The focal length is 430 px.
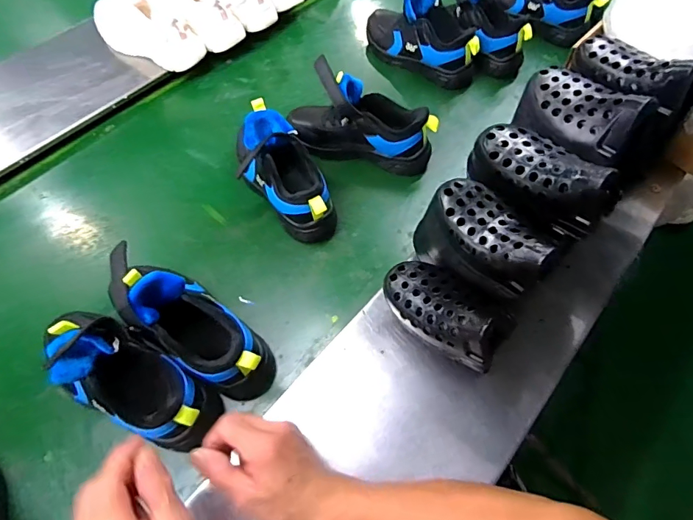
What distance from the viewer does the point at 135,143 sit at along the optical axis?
73.2cm

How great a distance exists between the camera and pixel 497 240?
38.6 centimetres

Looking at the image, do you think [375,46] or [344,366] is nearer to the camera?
[344,366]

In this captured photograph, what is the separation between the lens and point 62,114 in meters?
0.720

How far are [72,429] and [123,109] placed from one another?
53.0 cm

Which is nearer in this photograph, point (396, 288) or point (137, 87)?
point (396, 288)

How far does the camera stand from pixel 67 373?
1.492 feet

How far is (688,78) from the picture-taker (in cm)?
45.8

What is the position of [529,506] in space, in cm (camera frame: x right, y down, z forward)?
(15.2, 20.3, 35.3)

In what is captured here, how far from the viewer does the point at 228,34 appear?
803mm

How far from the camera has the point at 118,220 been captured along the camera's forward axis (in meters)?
0.642

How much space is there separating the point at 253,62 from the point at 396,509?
80.2 cm

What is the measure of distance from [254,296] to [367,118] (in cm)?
30.1

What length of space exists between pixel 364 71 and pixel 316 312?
19.62 inches

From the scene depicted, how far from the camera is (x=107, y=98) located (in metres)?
0.742

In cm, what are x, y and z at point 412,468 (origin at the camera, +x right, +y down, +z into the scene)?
(7.4, 22.8, 47.6)

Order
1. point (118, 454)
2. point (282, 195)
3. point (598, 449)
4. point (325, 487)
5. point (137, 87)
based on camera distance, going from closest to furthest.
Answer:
point (118, 454), point (325, 487), point (282, 195), point (137, 87), point (598, 449)

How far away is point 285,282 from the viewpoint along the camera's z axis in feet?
1.994

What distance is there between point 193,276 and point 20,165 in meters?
0.361

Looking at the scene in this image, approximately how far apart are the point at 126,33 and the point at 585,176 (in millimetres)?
799

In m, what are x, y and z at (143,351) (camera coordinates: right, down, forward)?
(-0.216, 0.097, 0.480)

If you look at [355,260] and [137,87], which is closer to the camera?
[355,260]

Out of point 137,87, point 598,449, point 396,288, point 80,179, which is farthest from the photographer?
point 598,449
